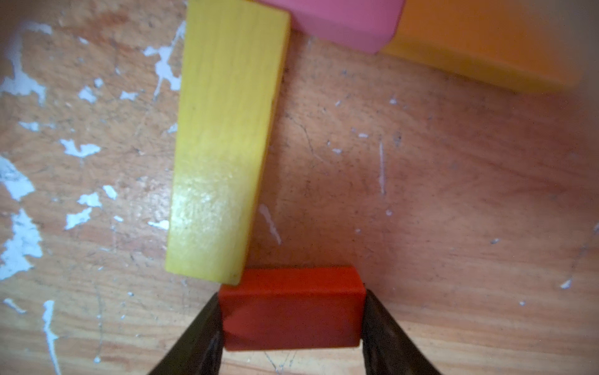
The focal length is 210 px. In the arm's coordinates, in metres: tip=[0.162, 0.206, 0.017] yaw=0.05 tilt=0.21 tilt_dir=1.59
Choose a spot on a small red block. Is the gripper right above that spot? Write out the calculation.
Small red block: pixel (292, 292)
Spot straight below the gripper: (295, 304)
Offset right in the image: about -0.002 m
Offset up in the image: about 0.013 m
Image right, in the arm's axes = (cos(yaw), sin(yaw)) = (cos(0.05), sin(0.05)) = (0.999, 0.050)
Image up, in the arm's axes = (-sin(yaw), cos(yaw)) = (-0.050, 0.999)
Move = offset right * image right + offset up * image up = -0.002 * (0.999, 0.050) + 0.013 * (-0.050, 0.999) = (-0.003, 0.013) m
New position = tip + move = (0.162, 0.206) + (-0.003, 0.013) = (0.159, 0.219) m
Length of the move = sqrt((-0.003)^2 + 0.013^2) = 0.013 m
Lined up (within 0.02 m)? 0.013 < 0.02, so yes
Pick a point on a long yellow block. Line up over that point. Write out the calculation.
Long yellow block: pixel (223, 146)
Spot straight below the gripper: (295, 304)
Offset right in the image: about -0.026 m
Offset up in the image: about 0.065 m
Image right, in the arm's axes = (cos(yaw), sin(yaw)) = (cos(0.05), sin(0.05)) = (0.999, 0.050)
Image up, in the arm's axes = (-sin(yaw), cos(yaw)) = (-0.050, 0.999)
Move = offset right * image right + offset up * image up = -0.026 * (0.999, 0.050) + 0.065 * (-0.050, 0.999) = (-0.029, 0.064) m
New position = tip + move = (0.162, 0.206) + (-0.029, 0.064) = (0.133, 0.270) m
Length of the move = sqrt((-0.029)^2 + 0.064^2) = 0.070 m
Lined up already (within 0.02 m)? 0.070 >= 0.02, so no
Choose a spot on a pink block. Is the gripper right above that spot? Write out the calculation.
Pink block: pixel (340, 19)
Spot straight below the gripper: (295, 304)
Offset right in the image: about 0.012 m
Offset up in the image: about 0.102 m
Image right, in the arm's axes = (cos(yaw), sin(yaw)) = (cos(0.05), sin(0.05)) = (0.999, 0.050)
Image up, in the arm's axes = (-sin(yaw), cos(yaw)) = (-0.050, 0.999)
Move = offset right * image right + offset up * image up = 0.012 * (0.999, 0.050) + 0.102 * (-0.050, 0.999) = (0.007, 0.102) m
New position = tip + move = (0.162, 0.206) + (0.007, 0.102) = (0.169, 0.308) m
Length of the move = sqrt(0.007^2 + 0.102^2) = 0.102 m
Lined up (within 0.02 m)? 0.102 >= 0.02, so no
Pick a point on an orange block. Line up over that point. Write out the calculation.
Orange block: pixel (486, 42)
Spot straight below the gripper: (295, 304)
Offset right in the image: about 0.058 m
Offset up in the image: about 0.096 m
Image right, in the arm's axes = (cos(yaw), sin(yaw)) = (cos(0.05), sin(0.05)) = (0.999, 0.050)
Image up, in the arm's axes = (-sin(yaw), cos(yaw)) = (-0.050, 0.999)
Move = offset right * image right + offset up * image up = 0.058 * (0.999, 0.050) + 0.096 * (-0.050, 0.999) = (0.053, 0.099) m
New position = tip + move = (0.162, 0.206) + (0.053, 0.099) = (0.215, 0.305) m
Length of the move = sqrt(0.053^2 + 0.099^2) = 0.112 m
Lined up already (within 0.02 m)? 0.112 >= 0.02, so no
